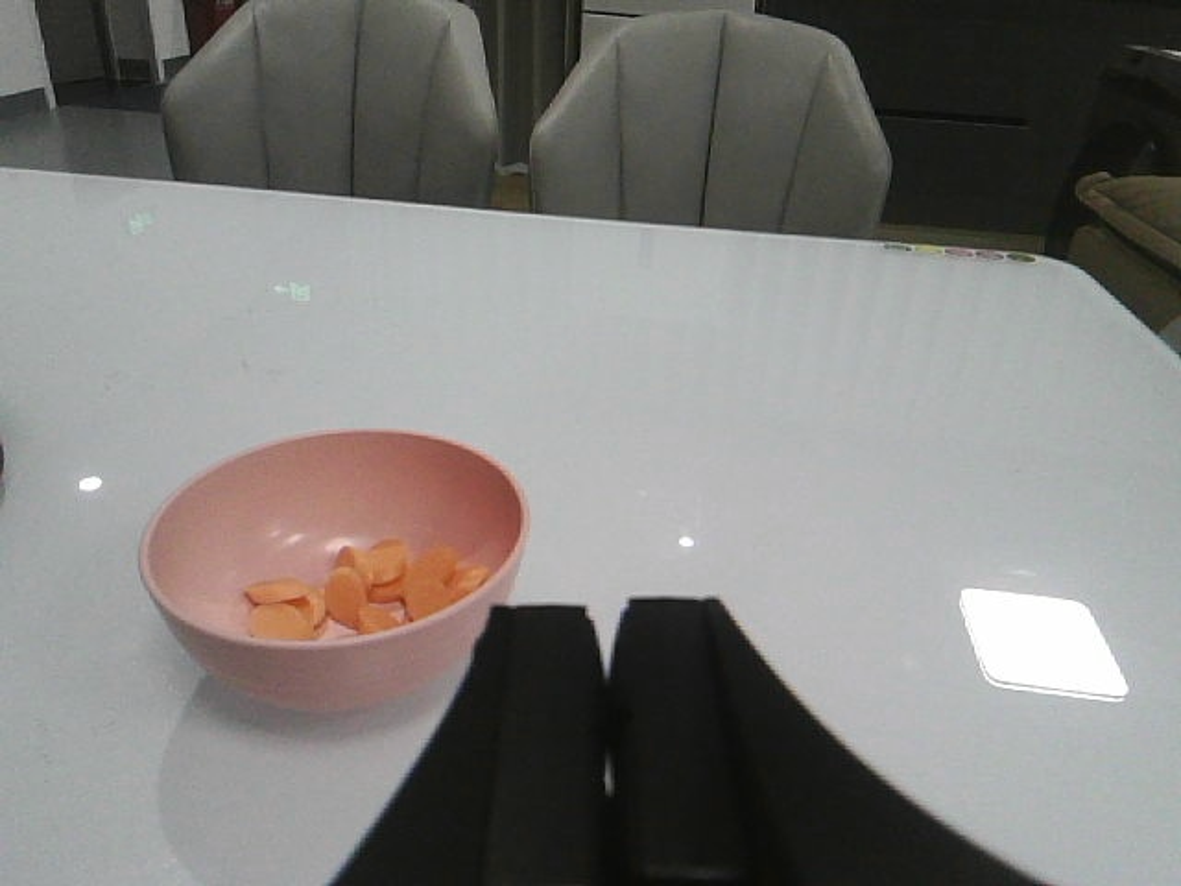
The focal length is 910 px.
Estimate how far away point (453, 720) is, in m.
0.09
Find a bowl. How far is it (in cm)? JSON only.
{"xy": [272, 512], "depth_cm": 37.5}
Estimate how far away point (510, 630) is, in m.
0.10
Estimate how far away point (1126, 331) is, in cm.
69.9
